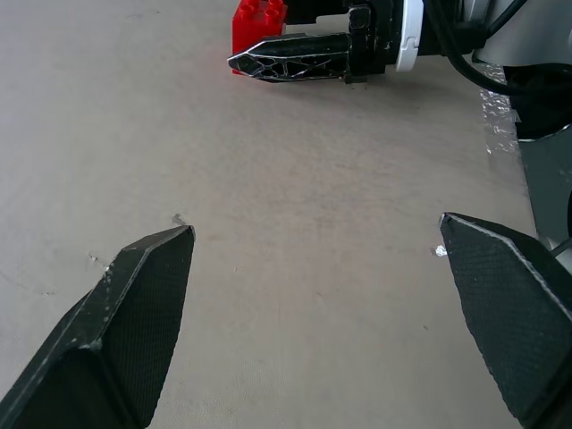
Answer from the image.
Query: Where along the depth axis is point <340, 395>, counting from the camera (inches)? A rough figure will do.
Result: 5 in
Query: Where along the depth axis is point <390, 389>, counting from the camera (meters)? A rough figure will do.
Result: 0.13 m
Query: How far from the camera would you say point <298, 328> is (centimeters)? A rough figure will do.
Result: 15 cm
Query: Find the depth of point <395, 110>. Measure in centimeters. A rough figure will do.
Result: 24 cm
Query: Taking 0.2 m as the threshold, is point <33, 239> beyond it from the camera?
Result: no
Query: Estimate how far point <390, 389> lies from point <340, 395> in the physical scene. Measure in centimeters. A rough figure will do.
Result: 2 cm
